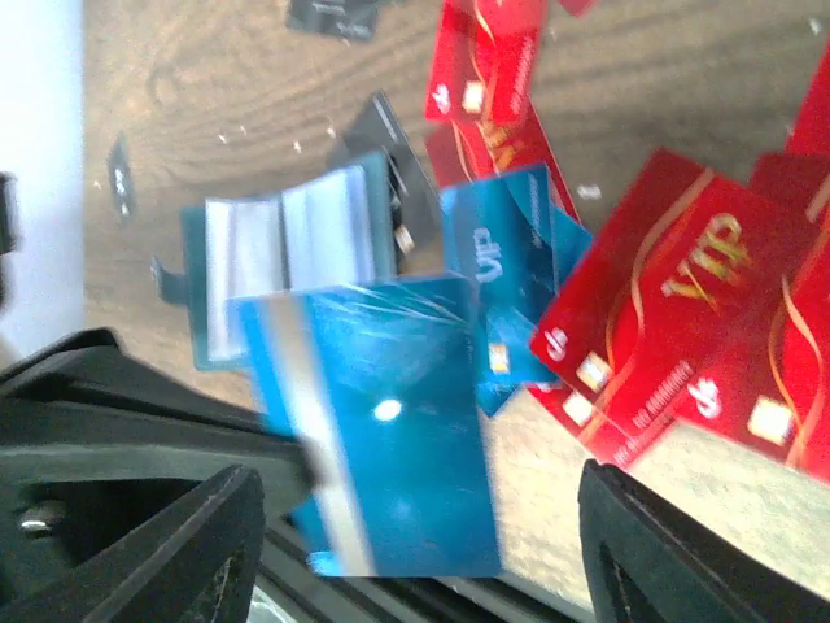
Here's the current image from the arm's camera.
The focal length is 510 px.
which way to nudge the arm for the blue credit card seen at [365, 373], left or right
Left.
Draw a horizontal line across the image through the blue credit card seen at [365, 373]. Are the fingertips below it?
Yes.
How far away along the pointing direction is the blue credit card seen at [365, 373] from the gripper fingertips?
3.4 centimeters.
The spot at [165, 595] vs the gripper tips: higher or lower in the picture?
Lower.
